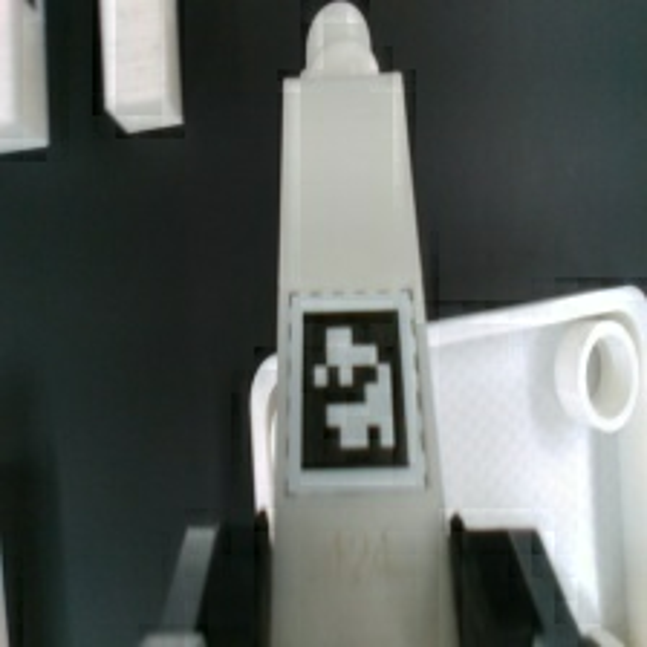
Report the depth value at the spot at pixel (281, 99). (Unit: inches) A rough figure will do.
around 10 in
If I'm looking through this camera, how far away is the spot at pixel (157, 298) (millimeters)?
around 258 mm
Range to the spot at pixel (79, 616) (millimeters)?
around 255 mm
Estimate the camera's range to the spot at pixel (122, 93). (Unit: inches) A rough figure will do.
around 9 in
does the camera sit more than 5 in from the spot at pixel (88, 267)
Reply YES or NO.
YES
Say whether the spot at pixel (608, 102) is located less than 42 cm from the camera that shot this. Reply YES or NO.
YES
